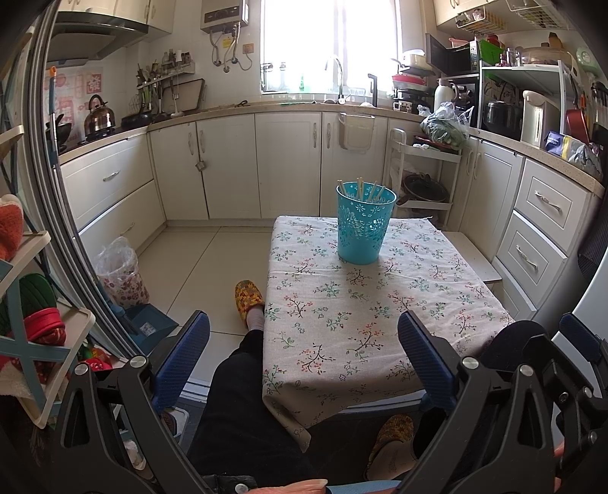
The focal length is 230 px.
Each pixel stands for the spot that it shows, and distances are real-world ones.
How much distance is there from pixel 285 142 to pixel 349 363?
118.8 centimetres

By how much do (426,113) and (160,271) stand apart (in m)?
1.813

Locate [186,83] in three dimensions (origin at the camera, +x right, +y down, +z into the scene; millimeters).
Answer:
(-936, -1324, 1370)

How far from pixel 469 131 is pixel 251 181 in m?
1.255

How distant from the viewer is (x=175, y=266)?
1.184 meters

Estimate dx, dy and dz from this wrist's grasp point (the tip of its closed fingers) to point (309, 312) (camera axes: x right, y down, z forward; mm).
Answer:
(14, 82, 274)

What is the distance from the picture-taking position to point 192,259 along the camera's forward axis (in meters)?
1.245

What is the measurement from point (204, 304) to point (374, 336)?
0.840 m

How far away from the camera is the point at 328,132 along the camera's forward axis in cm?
116.8

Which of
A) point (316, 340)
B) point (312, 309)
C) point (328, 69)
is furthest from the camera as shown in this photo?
point (328, 69)

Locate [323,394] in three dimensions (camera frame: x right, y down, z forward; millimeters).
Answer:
(32, 218, 294)

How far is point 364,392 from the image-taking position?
0.979ft

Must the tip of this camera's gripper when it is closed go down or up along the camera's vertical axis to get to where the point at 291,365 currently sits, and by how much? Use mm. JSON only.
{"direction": "down", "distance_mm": 138}

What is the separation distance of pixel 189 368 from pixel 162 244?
155.5 cm

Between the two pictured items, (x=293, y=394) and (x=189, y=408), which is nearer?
(x=293, y=394)

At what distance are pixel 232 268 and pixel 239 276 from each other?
0.078 m

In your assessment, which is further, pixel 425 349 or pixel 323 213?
pixel 323 213

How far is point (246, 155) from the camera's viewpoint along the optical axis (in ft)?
4.128

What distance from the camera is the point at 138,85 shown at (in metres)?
1.210

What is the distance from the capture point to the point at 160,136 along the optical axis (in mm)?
1173

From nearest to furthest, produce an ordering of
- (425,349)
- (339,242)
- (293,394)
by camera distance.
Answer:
(425,349) → (293,394) → (339,242)

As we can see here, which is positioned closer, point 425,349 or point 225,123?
point 425,349

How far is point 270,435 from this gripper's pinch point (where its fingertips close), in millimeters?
248

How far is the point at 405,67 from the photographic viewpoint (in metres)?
1.150

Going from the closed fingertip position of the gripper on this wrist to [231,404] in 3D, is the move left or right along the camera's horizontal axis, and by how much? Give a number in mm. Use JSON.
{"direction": "left", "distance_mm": 100}

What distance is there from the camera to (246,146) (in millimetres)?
1228

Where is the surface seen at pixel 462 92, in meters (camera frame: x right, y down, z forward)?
(0.978, -0.946, 0.935)
